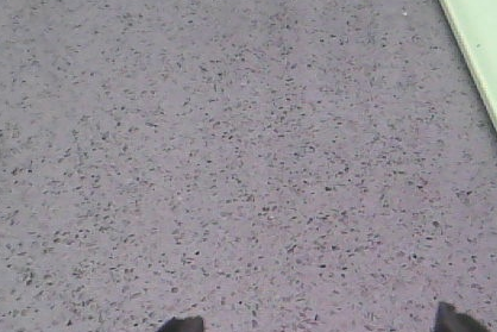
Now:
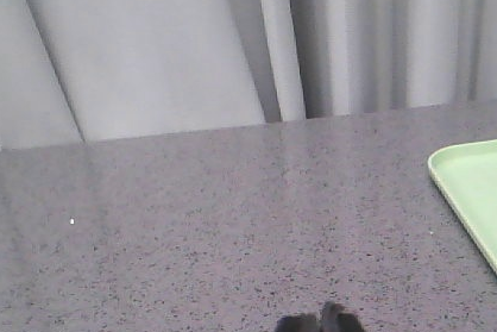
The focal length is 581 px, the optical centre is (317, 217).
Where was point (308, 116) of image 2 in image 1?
out of view
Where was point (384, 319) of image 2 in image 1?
[343, 115]
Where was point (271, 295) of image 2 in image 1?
[218, 77]
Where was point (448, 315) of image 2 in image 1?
[412, 116]
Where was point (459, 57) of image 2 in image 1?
out of view
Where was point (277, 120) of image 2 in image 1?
out of view
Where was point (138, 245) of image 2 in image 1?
out of view
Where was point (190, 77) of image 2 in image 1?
out of view
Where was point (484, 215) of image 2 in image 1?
out of view
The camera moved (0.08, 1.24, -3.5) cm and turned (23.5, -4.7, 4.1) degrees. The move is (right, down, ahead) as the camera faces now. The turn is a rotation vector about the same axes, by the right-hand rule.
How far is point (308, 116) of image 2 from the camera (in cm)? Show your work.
Same point in image 1: out of view, so can't triangulate
Estimated depth ≈ 64.7 cm
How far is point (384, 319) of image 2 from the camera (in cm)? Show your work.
Same point in image 1: (343, 115)
Lens distortion: small
With the camera's turn undone = (343, 115) rotated by (-23.5, 4.7, -4.1) degrees = (394, 354)
Shift in y = 354 - 319 = 35 px
Pixels from centre = 354 - 217 = 137 px
Depth = (focal length · move down - pixels from centre · move ahead) / shift = (581 · 1.24 - 137 · (-3.5)) / 35 = (720.44 - (-479.5)) / 35 = 1199.94 / 35 = 34.3 cm
